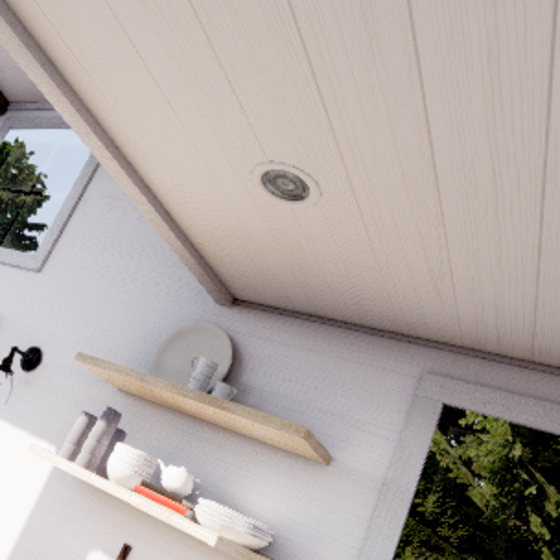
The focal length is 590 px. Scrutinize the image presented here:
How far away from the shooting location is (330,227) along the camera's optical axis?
190 cm

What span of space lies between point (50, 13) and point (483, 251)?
129cm

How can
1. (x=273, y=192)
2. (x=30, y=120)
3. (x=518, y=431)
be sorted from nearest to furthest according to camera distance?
(x=273, y=192) < (x=30, y=120) < (x=518, y=431)

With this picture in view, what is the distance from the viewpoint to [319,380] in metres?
2.43

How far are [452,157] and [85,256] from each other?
2302mm

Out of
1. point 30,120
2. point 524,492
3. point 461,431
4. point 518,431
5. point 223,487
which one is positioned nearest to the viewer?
point 223,487

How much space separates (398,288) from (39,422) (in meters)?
1.83

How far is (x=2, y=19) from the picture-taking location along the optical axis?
1.45m

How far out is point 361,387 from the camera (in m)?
2.36

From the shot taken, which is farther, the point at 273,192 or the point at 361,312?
the point at 361,312

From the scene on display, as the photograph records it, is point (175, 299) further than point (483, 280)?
Yes

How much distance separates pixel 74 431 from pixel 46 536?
541 millimetres

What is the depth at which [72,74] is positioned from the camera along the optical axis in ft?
5.36

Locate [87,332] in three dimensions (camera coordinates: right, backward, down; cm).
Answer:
(-101, -293, 27)

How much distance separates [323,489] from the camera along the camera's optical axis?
2201mm

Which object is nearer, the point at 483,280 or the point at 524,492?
the point at 483,280

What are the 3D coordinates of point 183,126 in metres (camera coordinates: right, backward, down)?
(-0.28, -1.68, -0.43)

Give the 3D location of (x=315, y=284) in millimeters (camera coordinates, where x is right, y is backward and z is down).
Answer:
(114, -2302, 25)

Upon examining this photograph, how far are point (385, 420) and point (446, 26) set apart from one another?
1.48 metres

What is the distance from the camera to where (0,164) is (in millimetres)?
39356

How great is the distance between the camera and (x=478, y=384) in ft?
7.39

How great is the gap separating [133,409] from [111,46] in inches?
65.2

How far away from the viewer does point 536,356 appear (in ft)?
7.18
